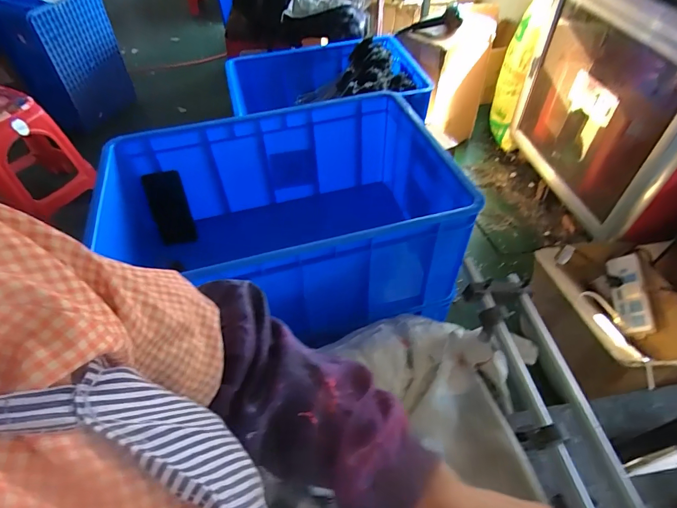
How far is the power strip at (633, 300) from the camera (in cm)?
107.0
